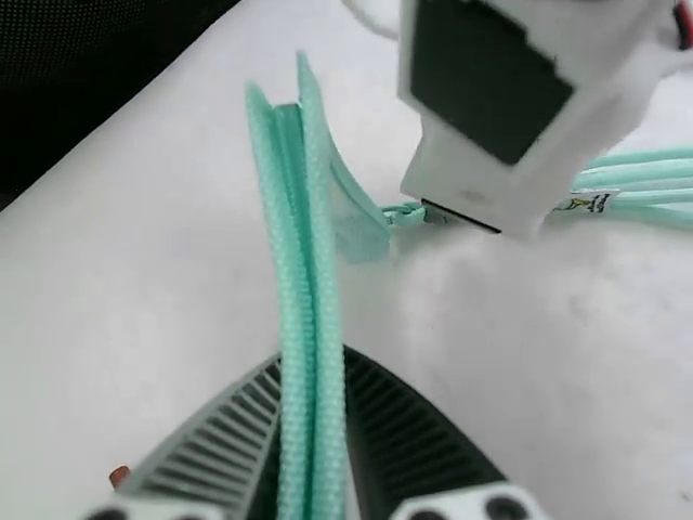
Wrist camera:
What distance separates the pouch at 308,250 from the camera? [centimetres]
13.4 cm
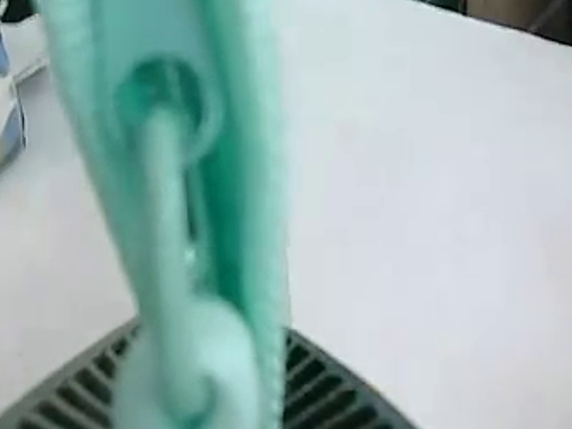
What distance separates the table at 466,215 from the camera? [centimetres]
39.3 cm
